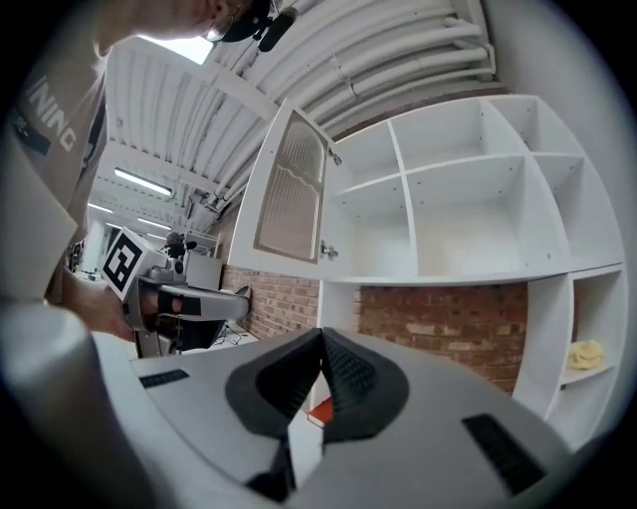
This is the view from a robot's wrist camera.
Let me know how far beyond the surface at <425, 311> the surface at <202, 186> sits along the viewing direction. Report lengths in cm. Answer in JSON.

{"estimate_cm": 168.3}

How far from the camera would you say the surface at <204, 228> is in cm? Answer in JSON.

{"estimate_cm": 362.9}

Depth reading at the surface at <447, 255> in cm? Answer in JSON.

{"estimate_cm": 46.3}

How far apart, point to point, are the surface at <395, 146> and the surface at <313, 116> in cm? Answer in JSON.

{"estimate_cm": 95.4}

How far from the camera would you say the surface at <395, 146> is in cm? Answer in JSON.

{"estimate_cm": 42.1}

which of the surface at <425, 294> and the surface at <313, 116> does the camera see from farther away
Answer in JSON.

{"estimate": "surface at <313, 116>"}

